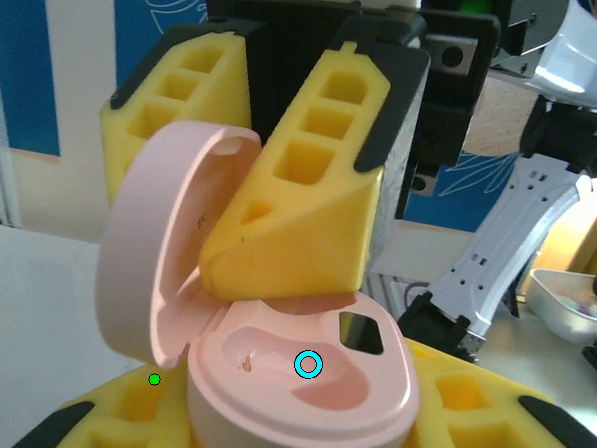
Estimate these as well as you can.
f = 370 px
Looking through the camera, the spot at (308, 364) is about 2.6 in away.
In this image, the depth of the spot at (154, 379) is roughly 2.8 in.
